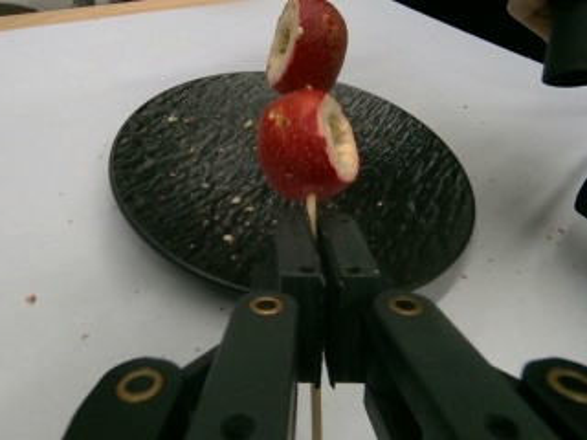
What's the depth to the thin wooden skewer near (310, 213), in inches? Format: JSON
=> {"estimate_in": 4.2}
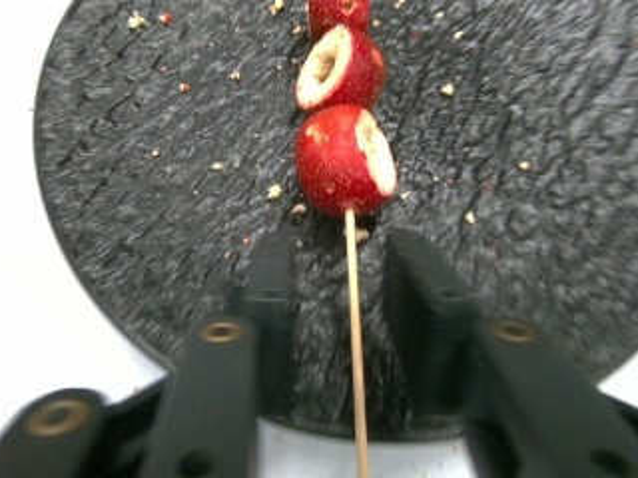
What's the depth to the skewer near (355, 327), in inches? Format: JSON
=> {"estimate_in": 4.4}
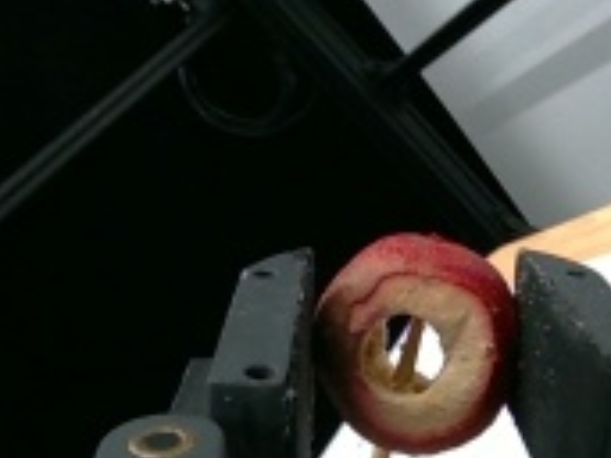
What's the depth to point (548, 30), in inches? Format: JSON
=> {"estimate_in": 60.5}
